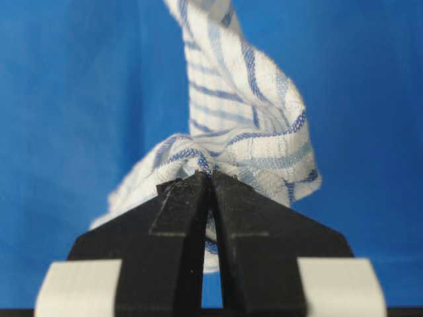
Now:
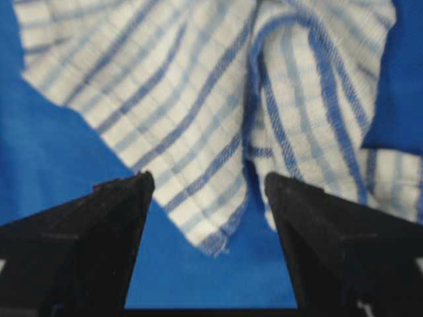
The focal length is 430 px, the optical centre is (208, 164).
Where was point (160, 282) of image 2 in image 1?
out of view
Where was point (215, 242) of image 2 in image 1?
out of view
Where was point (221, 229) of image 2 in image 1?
out of view
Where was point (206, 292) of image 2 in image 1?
out of view
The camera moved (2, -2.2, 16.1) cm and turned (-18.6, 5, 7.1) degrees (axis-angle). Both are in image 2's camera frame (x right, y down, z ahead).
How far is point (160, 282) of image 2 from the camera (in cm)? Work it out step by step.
Same point in image 1: out of view, so can't triangulate
Depth by eye ≈ 22.2 cm
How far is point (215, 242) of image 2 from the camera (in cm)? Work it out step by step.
Same point in image 1: out of view, so can't triangulate
Depth by eye ≈ 22.1 cm
